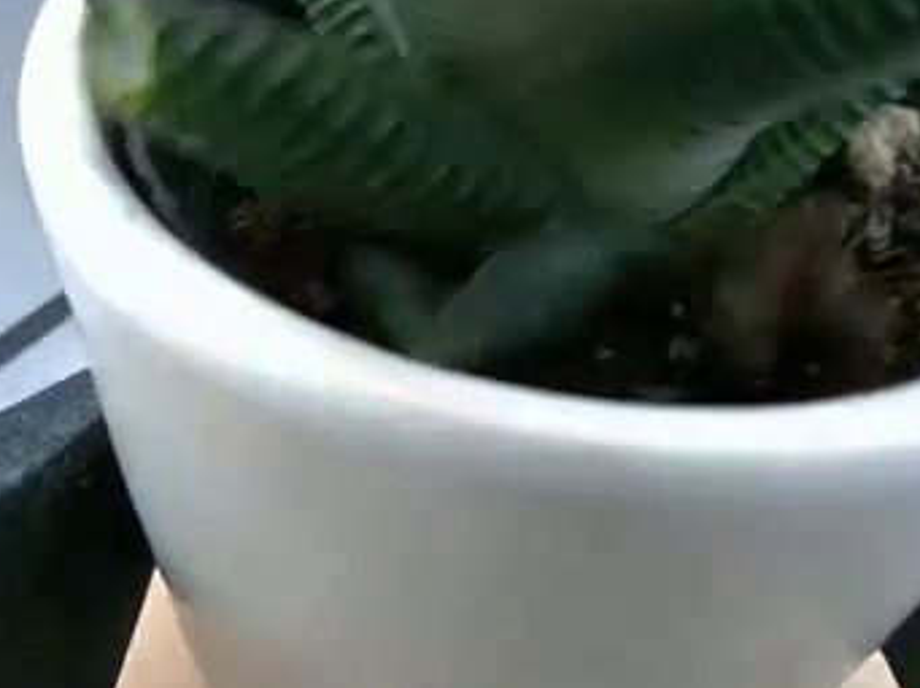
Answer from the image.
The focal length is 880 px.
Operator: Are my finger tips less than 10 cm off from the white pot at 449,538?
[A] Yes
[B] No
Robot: [A]
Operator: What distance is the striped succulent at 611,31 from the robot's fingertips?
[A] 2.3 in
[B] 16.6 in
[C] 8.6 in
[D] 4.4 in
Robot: [A]
